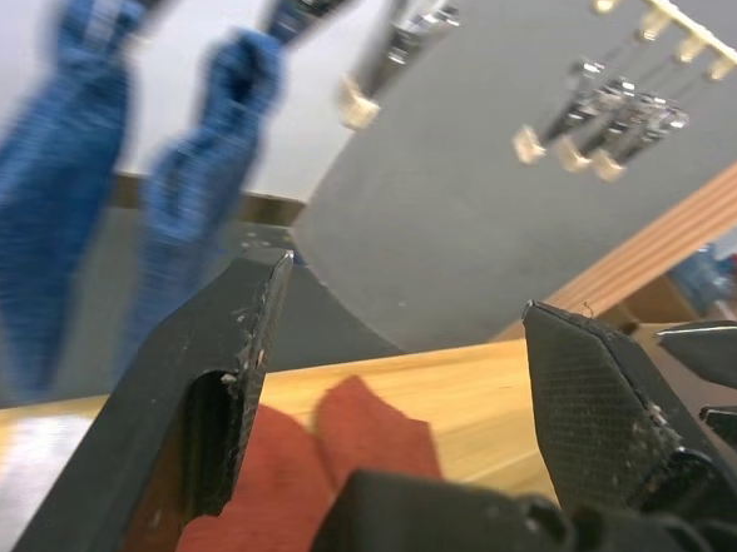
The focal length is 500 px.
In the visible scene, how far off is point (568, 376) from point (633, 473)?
0.069 feet

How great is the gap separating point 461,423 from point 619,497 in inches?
11.97

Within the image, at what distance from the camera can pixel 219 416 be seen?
0.210 feet

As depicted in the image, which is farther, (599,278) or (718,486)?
(599,278)

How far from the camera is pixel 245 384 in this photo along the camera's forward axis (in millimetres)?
62

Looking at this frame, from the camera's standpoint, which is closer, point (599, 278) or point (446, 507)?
point (446, 507)

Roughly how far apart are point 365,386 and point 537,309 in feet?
0.893

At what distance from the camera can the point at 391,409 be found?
13.55 inches

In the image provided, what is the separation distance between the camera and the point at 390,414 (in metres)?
0.340

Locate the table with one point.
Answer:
[479, 388]

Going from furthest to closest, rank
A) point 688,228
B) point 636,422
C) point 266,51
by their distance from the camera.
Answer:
point 688,228 > point 266,51 > point 636,422

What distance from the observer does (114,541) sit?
0.047m

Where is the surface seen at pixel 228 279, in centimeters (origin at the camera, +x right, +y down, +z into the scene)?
(-2.2, 0.1, 7.8)

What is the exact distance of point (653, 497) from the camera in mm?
60

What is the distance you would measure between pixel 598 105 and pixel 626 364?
0.828 feet

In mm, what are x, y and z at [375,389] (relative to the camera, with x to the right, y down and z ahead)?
(6, 82, 357)

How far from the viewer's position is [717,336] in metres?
0.199

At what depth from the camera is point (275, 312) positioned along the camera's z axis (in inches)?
3.19
